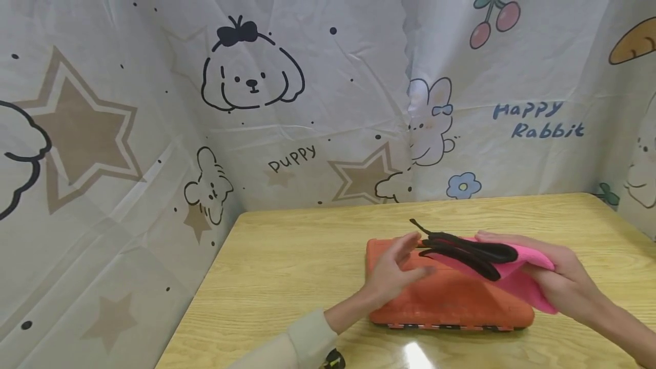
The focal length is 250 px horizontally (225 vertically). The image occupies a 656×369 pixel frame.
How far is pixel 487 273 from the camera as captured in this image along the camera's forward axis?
297 millimetres

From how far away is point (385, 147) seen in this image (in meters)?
0.645

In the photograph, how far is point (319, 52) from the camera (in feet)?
1.732

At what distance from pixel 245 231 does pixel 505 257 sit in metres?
0.632

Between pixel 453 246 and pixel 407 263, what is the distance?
0.597ft

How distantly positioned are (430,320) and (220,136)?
0.638 m

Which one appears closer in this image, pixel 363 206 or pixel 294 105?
pixel 294 105

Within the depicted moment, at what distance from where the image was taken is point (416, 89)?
566mm

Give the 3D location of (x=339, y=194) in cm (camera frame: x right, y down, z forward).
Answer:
(1.6, 3.0, 73.4)

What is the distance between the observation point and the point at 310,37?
1.687 ft

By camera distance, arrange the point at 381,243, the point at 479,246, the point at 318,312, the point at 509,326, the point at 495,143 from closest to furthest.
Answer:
the point at 479,246
the point at 318,312
the point at 509,326
the point at 381,243
the point at 495,143

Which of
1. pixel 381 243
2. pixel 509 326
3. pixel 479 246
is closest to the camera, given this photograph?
pixel 479 246

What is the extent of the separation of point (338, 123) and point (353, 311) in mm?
437

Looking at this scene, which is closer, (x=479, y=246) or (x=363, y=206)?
(x=479, y=246)

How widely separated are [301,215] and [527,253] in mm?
576

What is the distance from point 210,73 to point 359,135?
36.4 cm

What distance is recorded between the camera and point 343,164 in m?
0.674

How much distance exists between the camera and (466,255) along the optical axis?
32.4cm

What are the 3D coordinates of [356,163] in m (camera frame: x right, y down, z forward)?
(0.060, -0.063, 0.669)

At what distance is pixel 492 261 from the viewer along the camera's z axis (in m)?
0.292

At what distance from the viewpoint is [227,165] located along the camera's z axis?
2.343 ft

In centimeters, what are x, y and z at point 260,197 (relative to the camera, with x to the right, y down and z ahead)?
(-22.5, 4.3, 77.7)

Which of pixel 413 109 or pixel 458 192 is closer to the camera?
pixel 413 109
